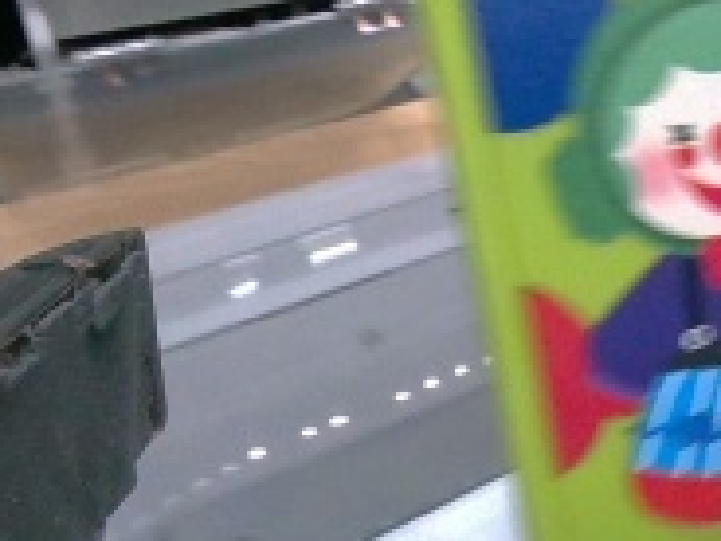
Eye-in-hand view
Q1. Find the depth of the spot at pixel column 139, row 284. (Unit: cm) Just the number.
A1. 10.1

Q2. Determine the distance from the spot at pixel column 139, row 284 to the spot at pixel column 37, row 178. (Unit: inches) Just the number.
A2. 10.4

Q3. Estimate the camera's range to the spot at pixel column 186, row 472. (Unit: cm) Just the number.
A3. 29.1

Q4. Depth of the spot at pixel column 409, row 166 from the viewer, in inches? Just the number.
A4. 17.4

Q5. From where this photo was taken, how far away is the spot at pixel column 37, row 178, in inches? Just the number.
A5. 13.5

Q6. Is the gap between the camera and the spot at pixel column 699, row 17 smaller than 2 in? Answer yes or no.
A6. no

